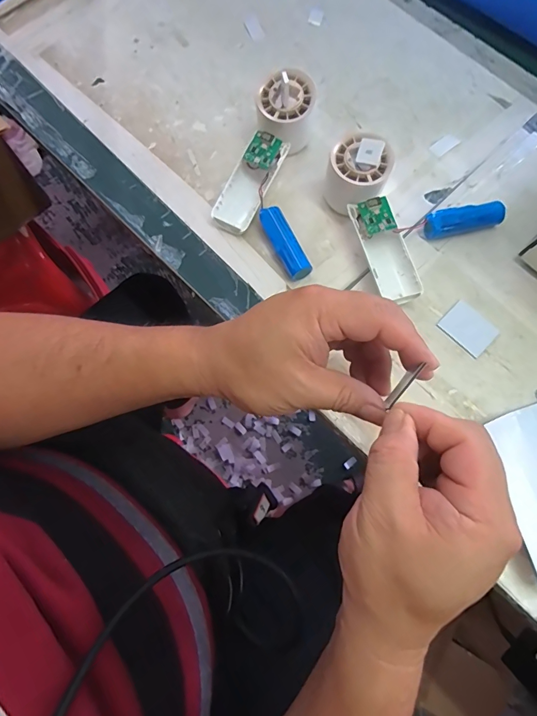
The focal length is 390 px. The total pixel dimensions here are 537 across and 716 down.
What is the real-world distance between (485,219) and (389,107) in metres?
0.167

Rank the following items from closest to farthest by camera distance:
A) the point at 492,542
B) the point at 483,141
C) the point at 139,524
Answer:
the point at 492,542 < the point at 139,524 < the point at 483,141

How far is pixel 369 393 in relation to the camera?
0.792ft

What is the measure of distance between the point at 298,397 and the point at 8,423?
8.09 inches

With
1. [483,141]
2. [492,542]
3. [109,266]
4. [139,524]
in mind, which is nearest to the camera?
[492,542]

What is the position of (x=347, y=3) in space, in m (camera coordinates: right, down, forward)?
(0.093, -0.414, 0.459)

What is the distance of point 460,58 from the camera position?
0.439 metres

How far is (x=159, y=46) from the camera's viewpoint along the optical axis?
0.450 meters

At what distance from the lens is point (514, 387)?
34.4 cm

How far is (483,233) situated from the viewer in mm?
388

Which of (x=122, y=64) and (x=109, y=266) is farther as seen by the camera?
(x=109, y=266)

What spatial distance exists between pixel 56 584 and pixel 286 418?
83.5 centimetres

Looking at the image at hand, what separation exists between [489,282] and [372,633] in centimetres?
31.7

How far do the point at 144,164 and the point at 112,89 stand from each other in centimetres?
11.0

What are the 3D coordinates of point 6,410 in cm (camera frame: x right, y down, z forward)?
(-17.9, 3.6, 26.8)

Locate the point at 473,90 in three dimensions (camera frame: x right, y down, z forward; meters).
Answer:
(0.225, -0.293, 0.431)

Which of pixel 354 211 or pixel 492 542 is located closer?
pixel 492 542

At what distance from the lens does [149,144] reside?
41.2 centimetres

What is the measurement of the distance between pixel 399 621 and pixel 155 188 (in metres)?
0.406

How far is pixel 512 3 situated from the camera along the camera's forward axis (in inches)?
16.93

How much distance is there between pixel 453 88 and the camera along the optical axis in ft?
1.412

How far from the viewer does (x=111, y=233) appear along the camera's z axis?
46.44 inches

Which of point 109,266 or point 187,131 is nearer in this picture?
point 187,131
